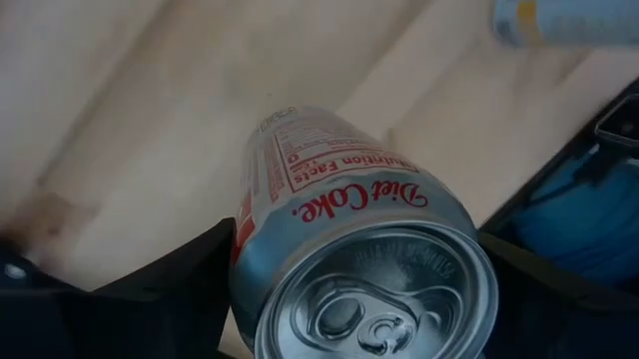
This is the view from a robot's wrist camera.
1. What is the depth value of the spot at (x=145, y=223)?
~0.267 m
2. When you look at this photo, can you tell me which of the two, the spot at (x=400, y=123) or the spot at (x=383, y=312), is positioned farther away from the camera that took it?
The spot at (x=400, y=123)
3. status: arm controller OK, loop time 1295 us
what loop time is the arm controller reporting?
The arm controller is reporting a loop time of 1295 us.
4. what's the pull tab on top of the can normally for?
It's used to open the can so you can drink from it.
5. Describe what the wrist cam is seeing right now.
A silver can with red lettering is close to the camera, tilted so its top and pull tab are visible, with dark gripper parts on either side. Behind it is a blurry light wood-look surface, with part of a light blue cylindrical item at the top right. Some dark and blue items are along the right edge.
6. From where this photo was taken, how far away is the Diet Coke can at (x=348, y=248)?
~0.064 m
